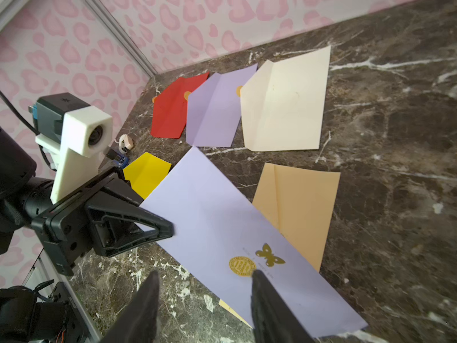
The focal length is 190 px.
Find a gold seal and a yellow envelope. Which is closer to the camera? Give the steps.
Gold seal: pixel (243, 266), depth: about 18.2 cm
Yellow envelope: pixel (294, 198), depth: about 28.7 cm
Compare the depths: 18.2 < 28.7
Closer: gold seal
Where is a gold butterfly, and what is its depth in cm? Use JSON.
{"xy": [266, 254], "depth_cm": 16.9}
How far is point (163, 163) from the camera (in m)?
0.498
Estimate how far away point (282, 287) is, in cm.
17.6
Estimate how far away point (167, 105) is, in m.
0.607
